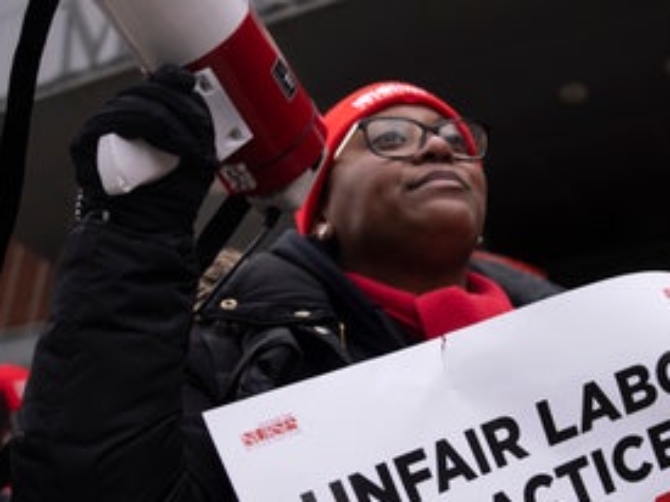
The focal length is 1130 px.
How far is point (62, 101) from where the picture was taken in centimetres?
854

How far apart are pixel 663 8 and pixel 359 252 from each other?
22.1 ft

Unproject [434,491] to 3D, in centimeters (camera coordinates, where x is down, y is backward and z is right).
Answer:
(27, -129, 11)

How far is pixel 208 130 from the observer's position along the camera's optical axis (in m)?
1.37

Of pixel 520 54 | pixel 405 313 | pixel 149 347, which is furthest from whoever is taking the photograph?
pixel 520 54

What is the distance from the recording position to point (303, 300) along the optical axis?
150 centimetres

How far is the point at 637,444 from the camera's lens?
136 centimetres

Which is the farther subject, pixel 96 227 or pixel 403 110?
pixel 403 110

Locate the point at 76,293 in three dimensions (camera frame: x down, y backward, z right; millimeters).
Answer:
(48, -1271, -288)

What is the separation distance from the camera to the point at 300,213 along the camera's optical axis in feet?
5.93

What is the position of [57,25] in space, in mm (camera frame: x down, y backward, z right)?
(-1729, -8682, -2126)

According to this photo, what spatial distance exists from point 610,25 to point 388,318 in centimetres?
704

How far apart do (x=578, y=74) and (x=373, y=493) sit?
8051mm

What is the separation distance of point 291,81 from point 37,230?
938 centimetres

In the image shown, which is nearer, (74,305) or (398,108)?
(74,305)

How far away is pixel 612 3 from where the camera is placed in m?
7.85

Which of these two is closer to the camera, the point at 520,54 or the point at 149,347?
the point at 149,347

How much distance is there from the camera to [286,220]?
70.8 inches

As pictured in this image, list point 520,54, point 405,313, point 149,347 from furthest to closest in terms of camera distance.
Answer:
1. point 520,54
2. point 405,313
3. point 149,347

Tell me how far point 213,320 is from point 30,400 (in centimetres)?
34

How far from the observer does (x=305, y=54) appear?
8640 mm

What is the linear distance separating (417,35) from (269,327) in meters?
7.04

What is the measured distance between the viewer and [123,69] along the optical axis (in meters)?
8.24
